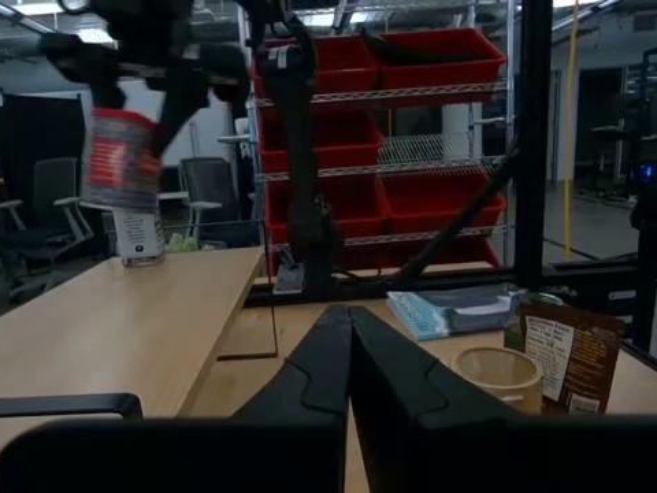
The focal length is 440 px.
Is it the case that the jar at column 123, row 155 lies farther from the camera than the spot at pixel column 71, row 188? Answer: No
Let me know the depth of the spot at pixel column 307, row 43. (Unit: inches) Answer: Approximately 25.4 in.
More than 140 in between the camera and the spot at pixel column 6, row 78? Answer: Yes
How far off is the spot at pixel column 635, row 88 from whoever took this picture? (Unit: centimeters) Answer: Somewhere near 444.3 cm.
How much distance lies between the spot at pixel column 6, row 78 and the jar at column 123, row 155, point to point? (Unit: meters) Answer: Best guess: 5.423 m.
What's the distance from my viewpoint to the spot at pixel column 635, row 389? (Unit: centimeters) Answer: I'd estimate 45.7 cm.
